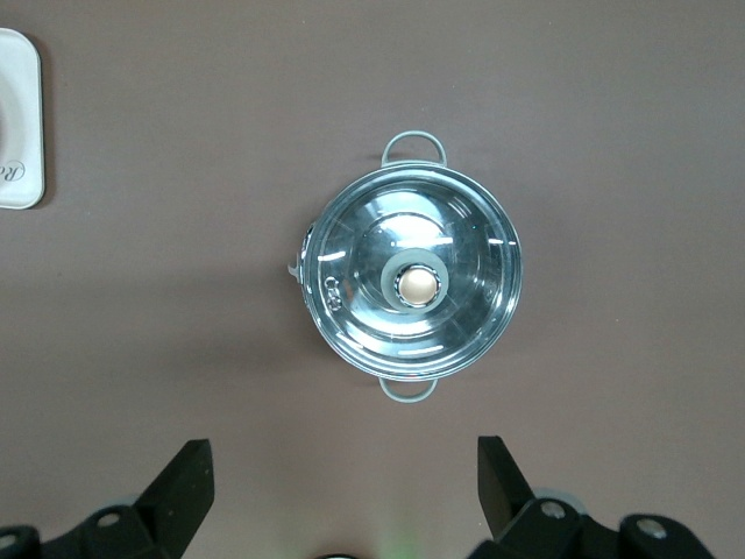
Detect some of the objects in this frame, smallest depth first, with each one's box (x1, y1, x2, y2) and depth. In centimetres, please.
1. silver pot with lid: [290, 130, 523, 403], 44.5 cm
2. white plastic tray: [0, 28, 44, 210], 58.2 cm

